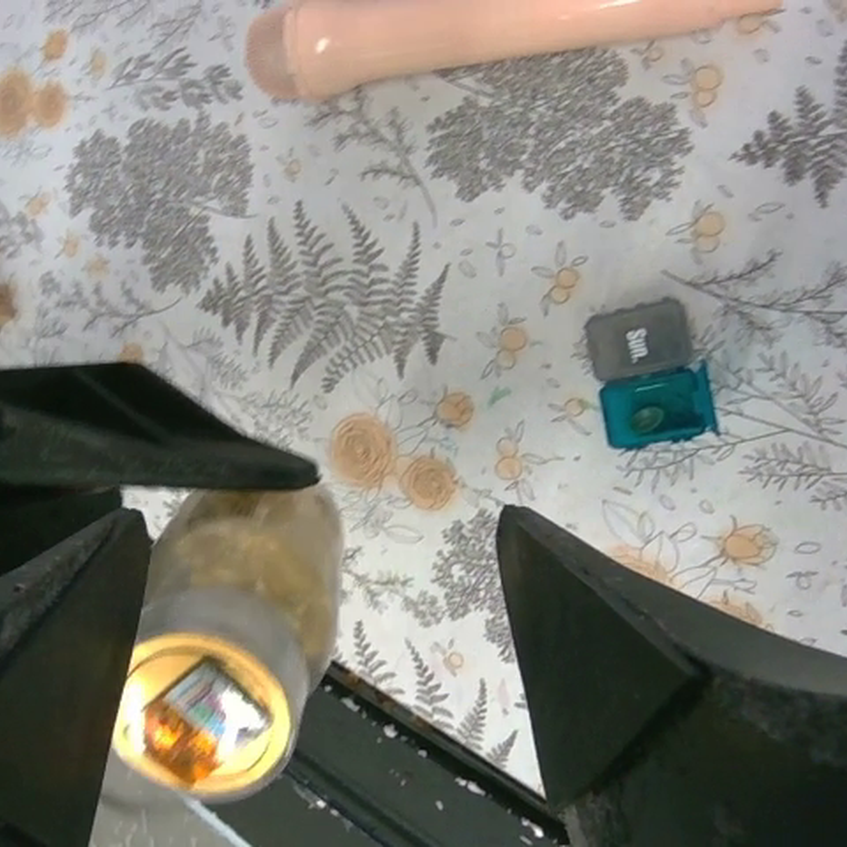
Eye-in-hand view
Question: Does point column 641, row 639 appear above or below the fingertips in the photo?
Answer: Below

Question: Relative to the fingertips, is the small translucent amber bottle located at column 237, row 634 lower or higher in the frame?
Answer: Lower

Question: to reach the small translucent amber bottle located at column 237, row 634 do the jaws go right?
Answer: No

